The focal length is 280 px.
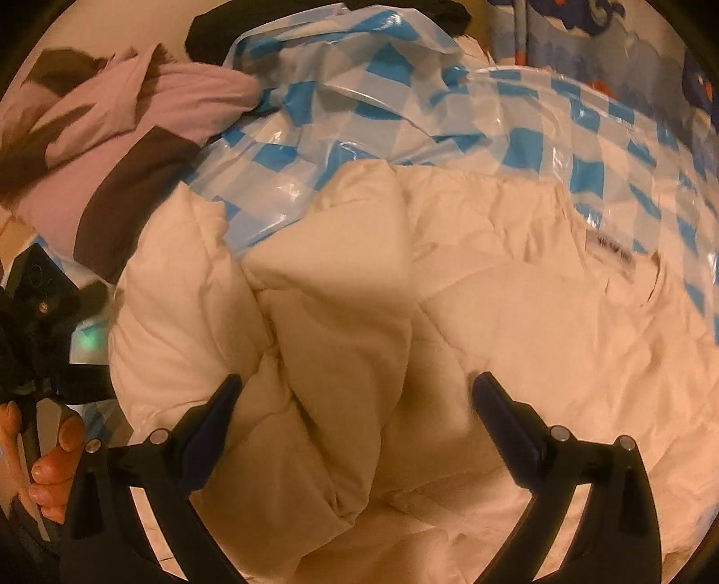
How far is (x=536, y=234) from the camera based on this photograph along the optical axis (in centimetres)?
16.6

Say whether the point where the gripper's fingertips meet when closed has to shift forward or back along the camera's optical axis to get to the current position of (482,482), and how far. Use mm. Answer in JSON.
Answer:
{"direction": "back", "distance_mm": 24}

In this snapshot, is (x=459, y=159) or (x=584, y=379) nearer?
(x=584, y=379)

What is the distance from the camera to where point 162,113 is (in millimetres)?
204

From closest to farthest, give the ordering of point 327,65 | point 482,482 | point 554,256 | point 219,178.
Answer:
1. point 482,482
2. point 554,256
3. point 327,65
4. point 219,178

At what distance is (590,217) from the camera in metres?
0.20

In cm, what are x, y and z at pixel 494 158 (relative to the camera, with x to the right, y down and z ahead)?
(13.9, -14.8, 23.7)

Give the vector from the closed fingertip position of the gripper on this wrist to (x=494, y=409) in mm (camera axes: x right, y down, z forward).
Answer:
(48, 4, -42)

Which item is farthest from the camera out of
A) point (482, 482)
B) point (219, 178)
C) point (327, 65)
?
point (219, 178)

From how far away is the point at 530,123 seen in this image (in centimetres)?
21.8

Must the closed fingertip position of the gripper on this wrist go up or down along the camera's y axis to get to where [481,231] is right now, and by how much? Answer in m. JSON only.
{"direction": "up", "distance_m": 0.083}

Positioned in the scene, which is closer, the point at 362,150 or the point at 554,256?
the point at 554,256

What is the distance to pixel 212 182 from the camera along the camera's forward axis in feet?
0.86

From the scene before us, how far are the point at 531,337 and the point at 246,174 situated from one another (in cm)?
29.6

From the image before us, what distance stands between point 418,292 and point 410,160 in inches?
6.47

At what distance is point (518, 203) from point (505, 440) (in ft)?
0.58

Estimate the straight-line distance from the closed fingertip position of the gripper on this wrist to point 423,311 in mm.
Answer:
48

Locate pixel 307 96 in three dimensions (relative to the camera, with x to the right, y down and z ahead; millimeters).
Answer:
(-55, -213, 228)

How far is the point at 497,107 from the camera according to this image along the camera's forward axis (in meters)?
0.23

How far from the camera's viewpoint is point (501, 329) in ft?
0.47

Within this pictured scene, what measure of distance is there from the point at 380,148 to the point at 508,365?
21.6 centimetres

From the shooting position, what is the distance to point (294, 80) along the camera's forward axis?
0.21 metres

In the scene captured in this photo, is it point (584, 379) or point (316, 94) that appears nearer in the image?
point (584, 379)

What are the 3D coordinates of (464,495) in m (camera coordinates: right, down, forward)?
(0.051, 0.096, 0.104)

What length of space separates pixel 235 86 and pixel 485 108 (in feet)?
1.00

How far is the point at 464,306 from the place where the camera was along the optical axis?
0.15 m

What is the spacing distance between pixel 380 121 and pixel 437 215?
5.50 inches
